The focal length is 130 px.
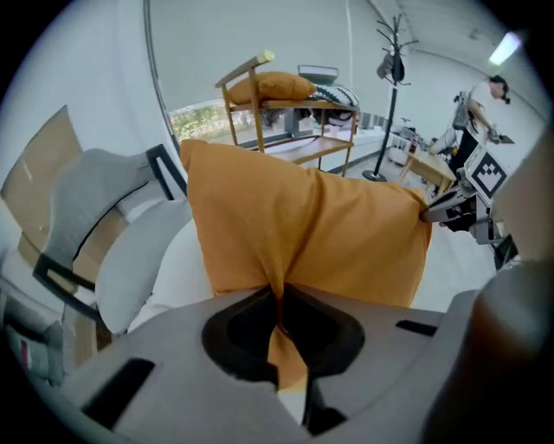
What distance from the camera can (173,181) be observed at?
472 mm

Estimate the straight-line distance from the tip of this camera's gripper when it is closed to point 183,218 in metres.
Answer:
0.353

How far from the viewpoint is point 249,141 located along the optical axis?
0.864 metres

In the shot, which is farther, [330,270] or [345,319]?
[330,270]

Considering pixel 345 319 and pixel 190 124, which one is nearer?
pixel 345 319

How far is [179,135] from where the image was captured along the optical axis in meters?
0.601

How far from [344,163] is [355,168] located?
252mm

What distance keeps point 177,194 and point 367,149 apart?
83.51 inches

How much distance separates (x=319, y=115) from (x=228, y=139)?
666 millimetres

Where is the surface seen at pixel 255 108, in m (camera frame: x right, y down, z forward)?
(-0.061, -0.322, 0.296)

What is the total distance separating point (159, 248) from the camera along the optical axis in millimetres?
259

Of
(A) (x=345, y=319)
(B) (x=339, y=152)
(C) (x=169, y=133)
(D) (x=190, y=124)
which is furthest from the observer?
(B) (x=339, y=152)

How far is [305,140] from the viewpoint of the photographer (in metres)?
0.762

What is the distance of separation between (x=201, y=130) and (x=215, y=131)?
0.331 ft

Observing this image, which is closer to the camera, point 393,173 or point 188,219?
point 188,219

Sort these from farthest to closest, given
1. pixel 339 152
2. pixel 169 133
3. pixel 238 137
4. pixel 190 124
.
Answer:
pixel 339 152
pixel 238 137
pixel 190 124
pixel 169 133

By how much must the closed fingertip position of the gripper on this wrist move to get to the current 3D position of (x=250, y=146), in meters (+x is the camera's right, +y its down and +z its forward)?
(-0.207, -0.628, 0.769)

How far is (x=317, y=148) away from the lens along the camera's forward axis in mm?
604

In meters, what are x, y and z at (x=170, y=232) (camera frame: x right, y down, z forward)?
(-0.283, 0.025, 0.292)

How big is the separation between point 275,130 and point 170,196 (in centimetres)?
96.0

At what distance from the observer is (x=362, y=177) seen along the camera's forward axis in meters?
1.280

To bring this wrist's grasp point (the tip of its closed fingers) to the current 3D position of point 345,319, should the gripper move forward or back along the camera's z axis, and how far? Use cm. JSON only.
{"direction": "back", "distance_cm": 5.6}

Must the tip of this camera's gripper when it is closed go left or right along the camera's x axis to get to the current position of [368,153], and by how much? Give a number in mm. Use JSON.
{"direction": "right", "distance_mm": 1291}

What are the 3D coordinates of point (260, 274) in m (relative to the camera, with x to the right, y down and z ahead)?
(-0.014, 0.042, 0.104)

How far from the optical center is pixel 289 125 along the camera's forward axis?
94.3 cm

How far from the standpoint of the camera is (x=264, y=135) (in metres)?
0.925

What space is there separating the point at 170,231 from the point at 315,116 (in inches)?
42.71
